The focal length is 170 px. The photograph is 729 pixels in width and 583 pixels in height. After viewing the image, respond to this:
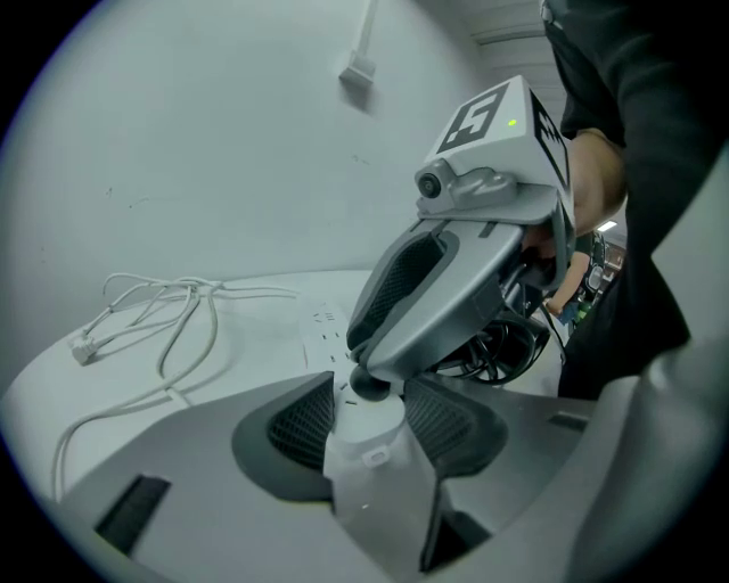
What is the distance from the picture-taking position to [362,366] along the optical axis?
4.15 inches

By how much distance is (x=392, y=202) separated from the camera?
537mm

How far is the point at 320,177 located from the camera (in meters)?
0.372

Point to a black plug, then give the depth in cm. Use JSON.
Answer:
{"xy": [367, 386], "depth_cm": 9.9}

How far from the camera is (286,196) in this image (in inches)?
13.59

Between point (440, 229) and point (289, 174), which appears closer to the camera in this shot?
point (440, 229)

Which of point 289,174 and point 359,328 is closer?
point 359,328

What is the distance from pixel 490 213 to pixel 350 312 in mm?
229

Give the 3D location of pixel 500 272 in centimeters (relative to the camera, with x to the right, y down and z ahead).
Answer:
(7.8, -1.0, 8.5)

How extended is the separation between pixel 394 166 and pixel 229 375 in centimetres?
64.2

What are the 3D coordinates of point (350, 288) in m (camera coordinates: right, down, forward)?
(-0.035, -0.003, 0.370)

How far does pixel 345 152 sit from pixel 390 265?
43.1 cm

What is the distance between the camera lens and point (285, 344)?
0.187 metres

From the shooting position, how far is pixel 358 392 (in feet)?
0.332

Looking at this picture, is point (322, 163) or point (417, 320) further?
point (322, 163)

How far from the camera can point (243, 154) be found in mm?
252

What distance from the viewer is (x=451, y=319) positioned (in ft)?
0.292

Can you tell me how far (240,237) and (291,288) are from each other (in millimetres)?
166
